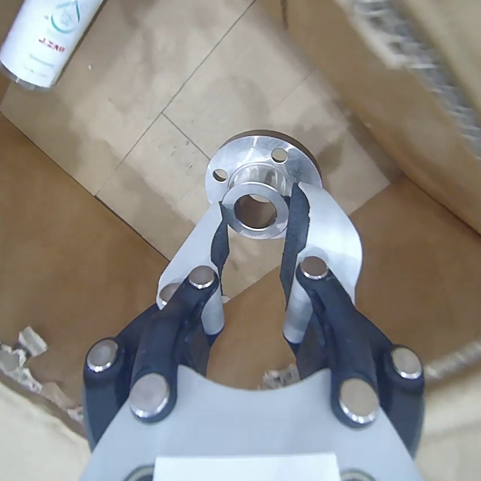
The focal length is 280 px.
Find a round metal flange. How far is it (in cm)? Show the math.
Position in the image: (254, 169)
Endpoints: (218, 149), (287, 202)
Size in pixels = sqrt((287 - 218)**2 + (202 - 149)**2) = 87 px
Real size ~ 3.9 cm
Depth = focal length * real size / size in pixels = 280 * 3.9 / 87 = 12.6 cm
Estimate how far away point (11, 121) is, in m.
0.25
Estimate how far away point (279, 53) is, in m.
0.20
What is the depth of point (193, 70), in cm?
21.3
